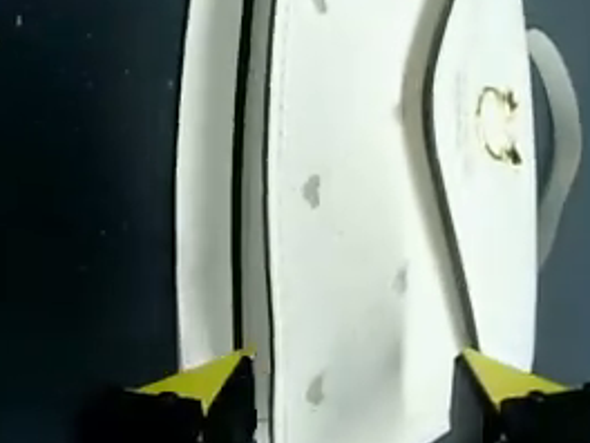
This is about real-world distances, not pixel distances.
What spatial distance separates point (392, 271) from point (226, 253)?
2.24 inches

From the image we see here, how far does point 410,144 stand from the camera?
12.0 cm

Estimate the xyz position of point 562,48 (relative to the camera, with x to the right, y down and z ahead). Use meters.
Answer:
(0.196, -0.127, 0.293)

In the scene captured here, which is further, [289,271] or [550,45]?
[550,45]

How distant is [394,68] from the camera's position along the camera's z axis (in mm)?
116

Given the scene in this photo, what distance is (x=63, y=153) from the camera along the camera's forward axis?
0.12 metres

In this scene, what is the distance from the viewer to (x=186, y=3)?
0.14 m

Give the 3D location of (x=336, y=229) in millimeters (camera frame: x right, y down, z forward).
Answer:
(9, 2, 107)

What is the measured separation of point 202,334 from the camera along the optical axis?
14.6 centimetres

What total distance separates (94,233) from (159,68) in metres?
0.05

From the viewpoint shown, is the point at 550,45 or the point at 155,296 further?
the point at 550,45

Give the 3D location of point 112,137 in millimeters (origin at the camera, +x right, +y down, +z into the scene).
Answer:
(-54, -23, 131)

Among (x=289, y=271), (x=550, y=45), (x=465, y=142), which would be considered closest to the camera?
(x=289, y=271)

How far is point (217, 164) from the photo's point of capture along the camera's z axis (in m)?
0.15

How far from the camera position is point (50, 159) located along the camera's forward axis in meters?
0.12

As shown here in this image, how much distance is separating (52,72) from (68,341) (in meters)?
0.08

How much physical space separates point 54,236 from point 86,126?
0.03m

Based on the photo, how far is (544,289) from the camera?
27.0 cm

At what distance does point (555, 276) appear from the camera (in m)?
0.28

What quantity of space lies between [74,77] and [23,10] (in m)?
0.03

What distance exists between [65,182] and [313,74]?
0.249 feet

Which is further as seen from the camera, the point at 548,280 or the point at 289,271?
the point at 548,280

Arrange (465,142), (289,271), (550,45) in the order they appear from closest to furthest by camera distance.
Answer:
(289,271) → (465,142) → (550,45)
